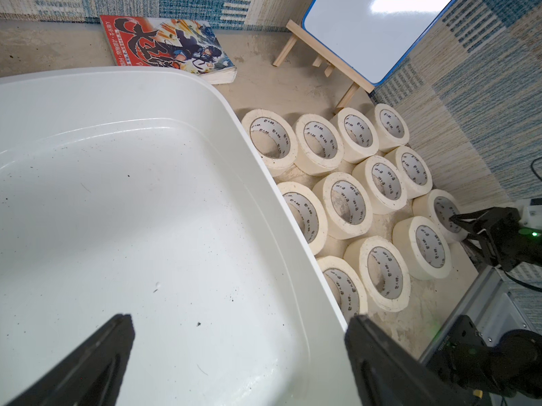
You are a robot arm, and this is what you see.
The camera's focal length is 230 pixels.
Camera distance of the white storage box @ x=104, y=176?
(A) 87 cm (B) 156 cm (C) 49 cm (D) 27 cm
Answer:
D
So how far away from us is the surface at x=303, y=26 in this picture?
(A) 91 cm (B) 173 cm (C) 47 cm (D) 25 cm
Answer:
C
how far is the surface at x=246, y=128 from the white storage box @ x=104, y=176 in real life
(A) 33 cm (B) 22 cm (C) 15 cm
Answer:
B
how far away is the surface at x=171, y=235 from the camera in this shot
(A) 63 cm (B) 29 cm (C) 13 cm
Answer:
B
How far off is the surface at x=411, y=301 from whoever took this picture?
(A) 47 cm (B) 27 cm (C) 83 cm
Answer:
A
